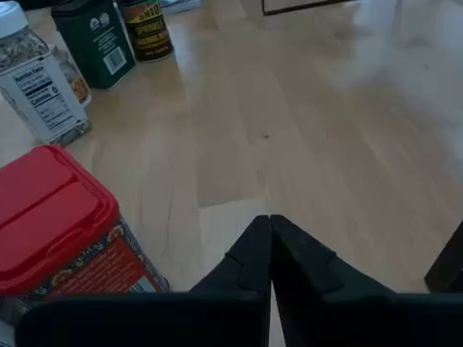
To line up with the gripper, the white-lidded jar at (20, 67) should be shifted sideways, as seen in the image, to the right.
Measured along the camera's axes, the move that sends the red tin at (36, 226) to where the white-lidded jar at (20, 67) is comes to 8.8 cm left, 9.6 cm up and 11.6 cm forward.
